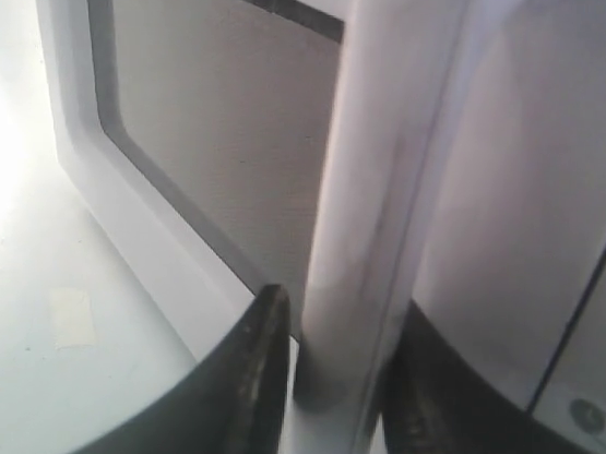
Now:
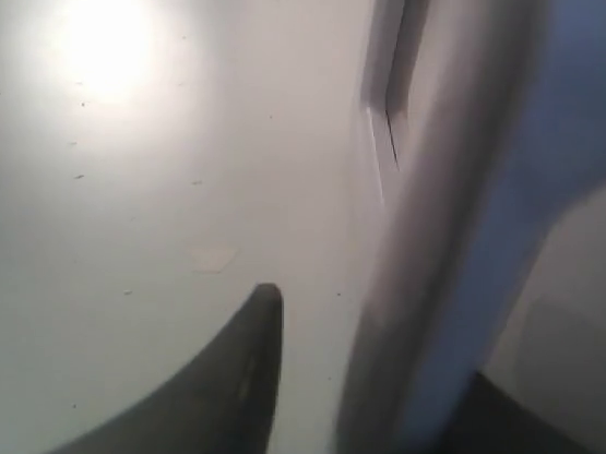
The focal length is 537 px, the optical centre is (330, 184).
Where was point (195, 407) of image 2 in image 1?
on the gripper
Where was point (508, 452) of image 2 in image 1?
on the gripper
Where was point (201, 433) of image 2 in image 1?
on the gripper
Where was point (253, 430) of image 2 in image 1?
on the gripper
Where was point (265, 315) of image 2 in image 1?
on the gripper
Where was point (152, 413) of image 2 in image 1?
on the gripper
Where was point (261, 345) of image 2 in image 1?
on the gripper
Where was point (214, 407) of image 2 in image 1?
on the gripper
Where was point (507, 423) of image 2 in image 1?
on the gripper
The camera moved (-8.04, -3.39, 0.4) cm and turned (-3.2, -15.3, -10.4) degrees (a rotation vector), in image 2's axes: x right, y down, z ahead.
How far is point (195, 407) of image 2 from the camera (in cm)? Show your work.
Match in image 1: it moves with the camera, so can't triangulate
Depth by eye ≈ 7.1 cm
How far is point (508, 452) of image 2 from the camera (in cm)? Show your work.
Match in image 1: it moves with the camera, so can't triangulate
Depth by eye ≈ 6.3 cm
